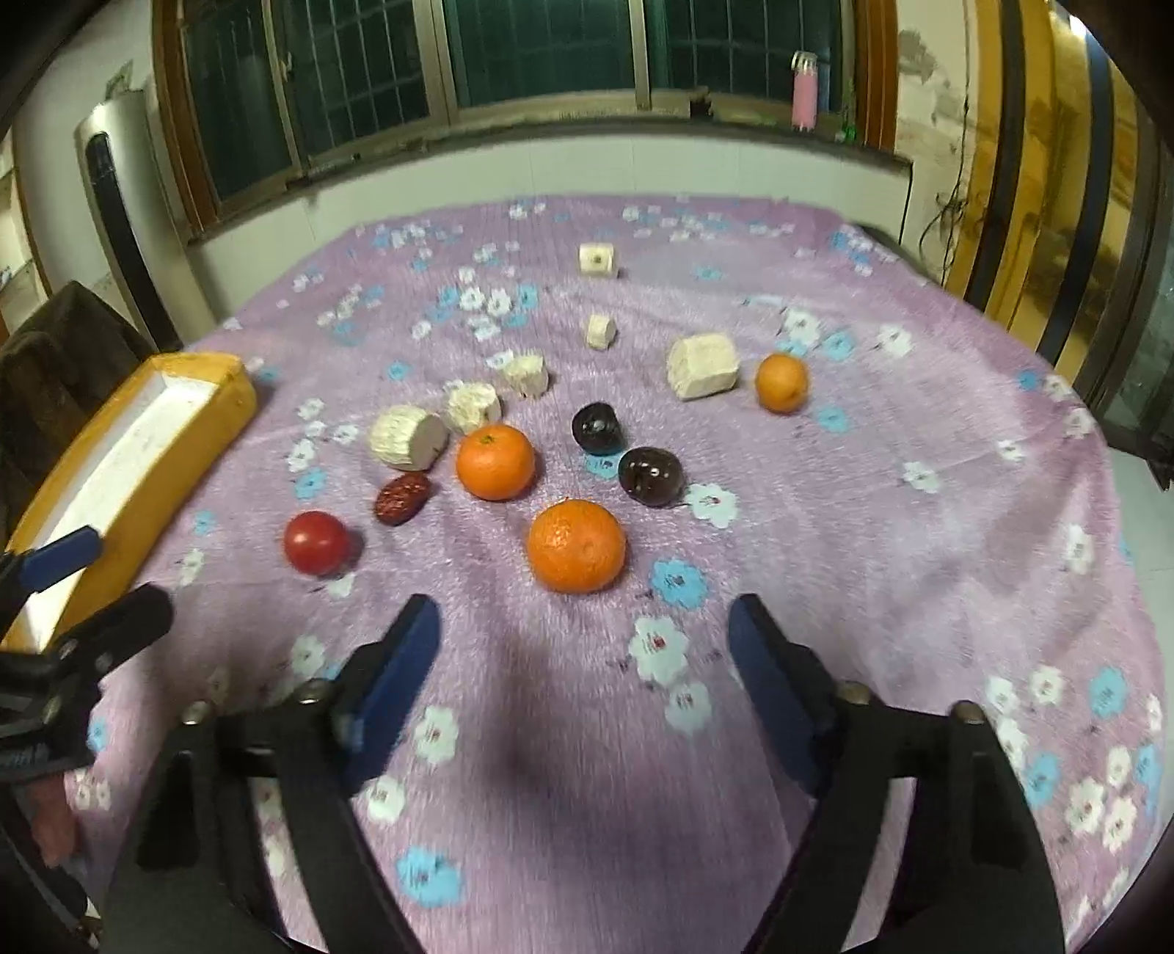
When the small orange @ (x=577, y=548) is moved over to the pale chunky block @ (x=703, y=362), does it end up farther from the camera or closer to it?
farther

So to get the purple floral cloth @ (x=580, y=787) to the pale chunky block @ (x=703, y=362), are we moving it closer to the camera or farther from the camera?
farther

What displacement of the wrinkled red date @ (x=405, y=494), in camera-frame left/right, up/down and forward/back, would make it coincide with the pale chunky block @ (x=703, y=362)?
138 millimeters right, 65 millimeters up, 28 millimeters forward

